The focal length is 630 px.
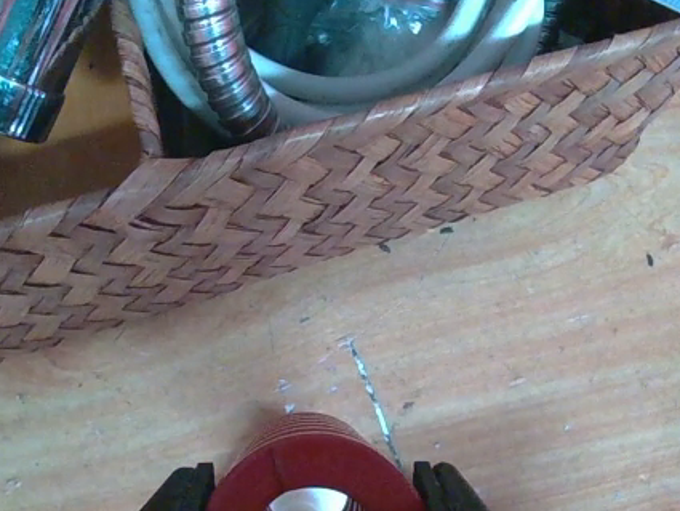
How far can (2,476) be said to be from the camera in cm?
19.0

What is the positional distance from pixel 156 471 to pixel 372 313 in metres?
0.09

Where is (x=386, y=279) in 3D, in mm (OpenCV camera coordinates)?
(16, 8, 219)

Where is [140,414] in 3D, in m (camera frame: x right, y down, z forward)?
(-0.065, 0.052, 0.199)

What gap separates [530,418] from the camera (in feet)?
0.68

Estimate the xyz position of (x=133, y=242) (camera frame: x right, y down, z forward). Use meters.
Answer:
(-0.049, -0.003, 0.146)

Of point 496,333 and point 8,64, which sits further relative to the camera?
point 496,333

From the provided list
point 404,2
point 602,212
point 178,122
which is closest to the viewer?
point 178,122

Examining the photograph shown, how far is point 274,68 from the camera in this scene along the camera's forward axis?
17.5 centimetres

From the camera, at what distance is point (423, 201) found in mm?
185

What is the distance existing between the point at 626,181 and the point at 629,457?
10.0 centimetres

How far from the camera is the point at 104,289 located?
0.542ft

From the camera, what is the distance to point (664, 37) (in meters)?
0.15

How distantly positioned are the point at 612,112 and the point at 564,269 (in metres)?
0.07

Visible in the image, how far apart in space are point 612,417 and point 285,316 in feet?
0.38

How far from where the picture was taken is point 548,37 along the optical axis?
6.65 inches

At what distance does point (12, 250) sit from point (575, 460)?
0.585 ft

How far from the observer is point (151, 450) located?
0.20 m

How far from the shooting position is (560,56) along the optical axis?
0.14 meters

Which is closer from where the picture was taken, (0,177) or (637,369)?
(0,177)

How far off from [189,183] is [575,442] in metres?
0.15

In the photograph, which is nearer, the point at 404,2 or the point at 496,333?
the point at 404,2

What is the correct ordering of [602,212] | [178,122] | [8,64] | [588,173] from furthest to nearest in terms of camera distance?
[602,212], [588,173], [178,122], [8,64]
